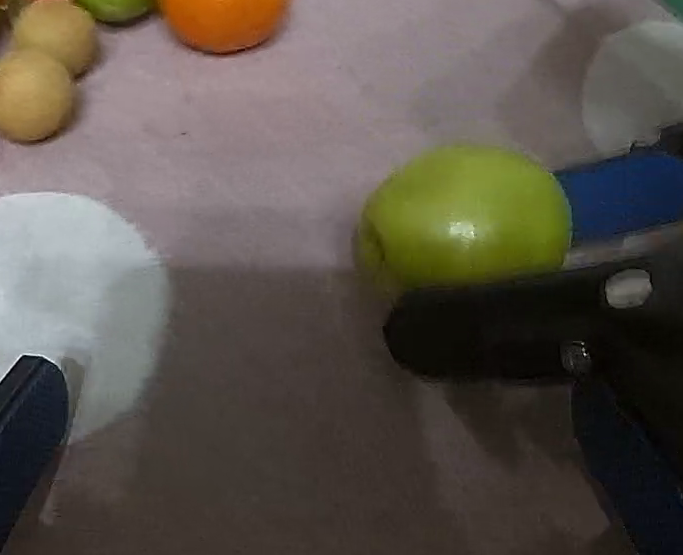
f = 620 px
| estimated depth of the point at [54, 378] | 0.10 metres |
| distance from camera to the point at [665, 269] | 0.08 metres |
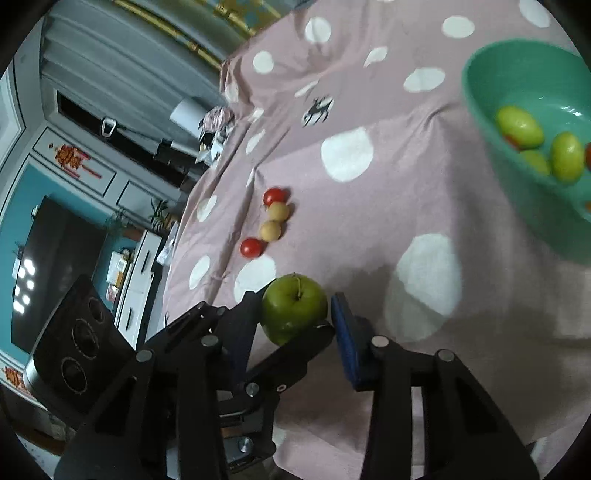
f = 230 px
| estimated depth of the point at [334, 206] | 0.24 metres |
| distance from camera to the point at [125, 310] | 1.61 metres |
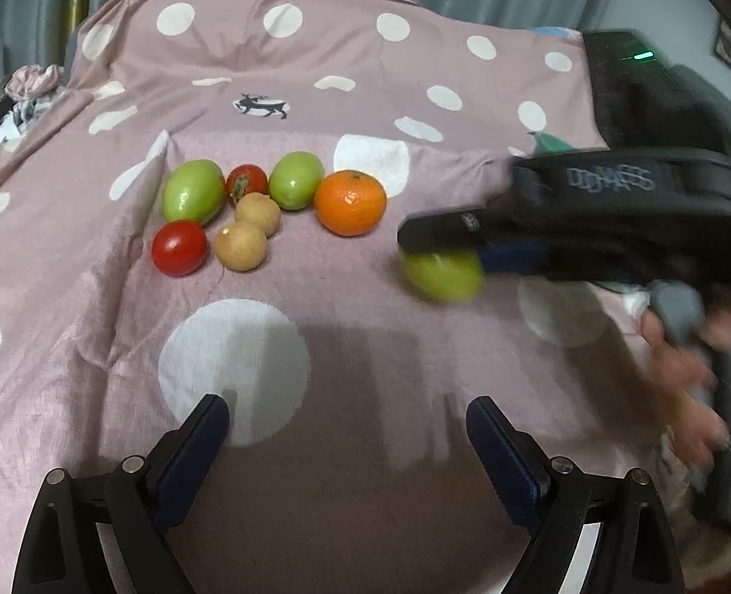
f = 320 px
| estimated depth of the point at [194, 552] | 0.07 metres |
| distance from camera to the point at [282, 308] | 0.15 metres |
